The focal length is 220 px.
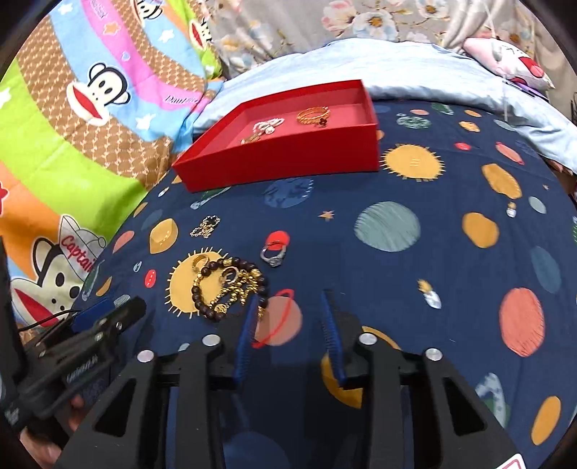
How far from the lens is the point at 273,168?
0.220 m

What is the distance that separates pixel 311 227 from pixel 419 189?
0.342 feet

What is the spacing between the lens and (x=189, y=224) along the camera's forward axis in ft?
0.756

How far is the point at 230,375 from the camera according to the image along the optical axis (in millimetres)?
63

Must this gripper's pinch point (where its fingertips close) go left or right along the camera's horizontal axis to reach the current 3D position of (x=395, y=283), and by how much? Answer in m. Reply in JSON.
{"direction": "right", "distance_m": 0.065}

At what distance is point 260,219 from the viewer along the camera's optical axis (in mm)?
200

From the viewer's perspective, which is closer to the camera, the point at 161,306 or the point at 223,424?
the point at 223,424

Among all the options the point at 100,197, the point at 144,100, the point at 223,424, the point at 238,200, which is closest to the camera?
the point at 223,424

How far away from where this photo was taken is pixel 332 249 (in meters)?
0.159

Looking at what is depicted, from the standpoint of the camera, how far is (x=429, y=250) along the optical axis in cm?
13.3

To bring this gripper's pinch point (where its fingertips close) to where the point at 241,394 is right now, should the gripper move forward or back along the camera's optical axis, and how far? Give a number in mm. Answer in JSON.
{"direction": "back", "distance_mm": 20}

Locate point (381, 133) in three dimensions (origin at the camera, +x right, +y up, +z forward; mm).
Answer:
(117, 140, 245)

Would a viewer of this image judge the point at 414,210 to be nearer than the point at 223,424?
No

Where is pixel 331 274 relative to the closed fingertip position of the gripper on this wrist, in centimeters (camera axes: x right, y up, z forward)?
(2.7, 1.5, 1.7)

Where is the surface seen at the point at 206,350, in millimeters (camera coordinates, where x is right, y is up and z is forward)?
(-29, -38, 68)

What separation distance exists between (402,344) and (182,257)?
199 mm

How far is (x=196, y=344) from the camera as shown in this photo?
71 millimetres

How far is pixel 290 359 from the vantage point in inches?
4.64

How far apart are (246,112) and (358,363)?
45.5 centimetres

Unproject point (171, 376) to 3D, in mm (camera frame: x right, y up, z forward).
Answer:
(-42, -48, 62)

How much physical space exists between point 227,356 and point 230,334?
0.039 ft

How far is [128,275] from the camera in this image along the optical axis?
8.28 inches

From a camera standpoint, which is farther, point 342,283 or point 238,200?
point 238,200

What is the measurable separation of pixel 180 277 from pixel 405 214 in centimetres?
20.0

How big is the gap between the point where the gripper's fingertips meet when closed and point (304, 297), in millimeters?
15

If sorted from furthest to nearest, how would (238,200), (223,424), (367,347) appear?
(238,200), (223,424), (367,347)

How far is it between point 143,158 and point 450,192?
20.11 inches
